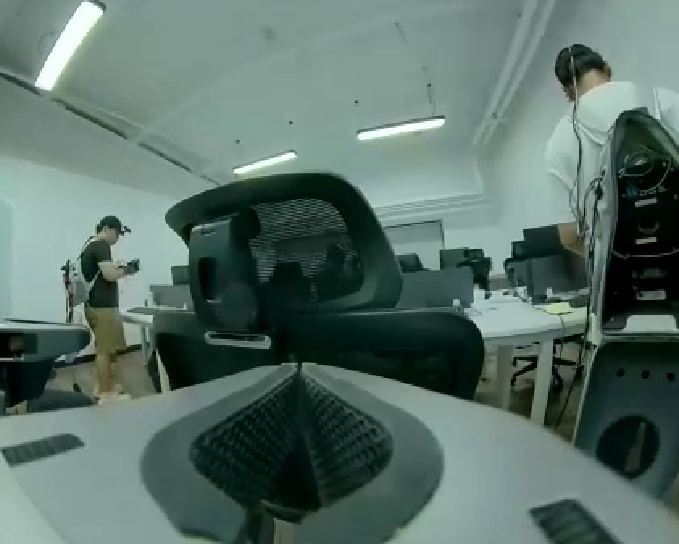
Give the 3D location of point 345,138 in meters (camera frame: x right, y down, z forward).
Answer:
(0.176, -2.446, 4.096)

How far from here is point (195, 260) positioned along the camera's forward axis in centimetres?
23.8

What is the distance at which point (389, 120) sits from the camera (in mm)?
3647

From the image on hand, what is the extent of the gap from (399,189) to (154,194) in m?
4.417

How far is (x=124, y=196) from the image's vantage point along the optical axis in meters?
2.782

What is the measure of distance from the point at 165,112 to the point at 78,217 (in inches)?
76.81

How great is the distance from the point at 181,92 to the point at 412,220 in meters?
4.318

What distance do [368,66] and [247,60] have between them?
1.488 meters

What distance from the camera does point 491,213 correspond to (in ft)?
13.542

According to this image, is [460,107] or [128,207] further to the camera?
[460,107]

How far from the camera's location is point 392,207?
14.317ft

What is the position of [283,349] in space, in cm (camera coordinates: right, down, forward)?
(-6.4, 9.1, 27.5)

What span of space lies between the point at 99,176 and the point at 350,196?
4284 mm

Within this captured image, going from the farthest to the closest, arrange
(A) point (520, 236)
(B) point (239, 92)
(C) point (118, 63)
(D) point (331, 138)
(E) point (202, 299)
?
1. (D) point (331, 138)
2. (A) point (520, 236)
3. (B) point (239, 92)
4. (C) point (118, 63)
5. (E) point (202, 299)

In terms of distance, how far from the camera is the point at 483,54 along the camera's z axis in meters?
2.149

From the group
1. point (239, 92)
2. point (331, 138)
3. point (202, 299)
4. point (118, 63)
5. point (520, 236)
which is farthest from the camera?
point (331, 138)

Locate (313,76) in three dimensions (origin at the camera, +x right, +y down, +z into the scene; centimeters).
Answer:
(-25.1, -246.9, 251.5)

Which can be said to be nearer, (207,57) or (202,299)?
(202,299)

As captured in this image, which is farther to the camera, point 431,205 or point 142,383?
point 431,205

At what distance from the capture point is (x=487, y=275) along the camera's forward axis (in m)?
3.539

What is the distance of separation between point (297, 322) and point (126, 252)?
4032 mm

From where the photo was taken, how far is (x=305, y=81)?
8.447ft

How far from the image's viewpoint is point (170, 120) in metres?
2.577
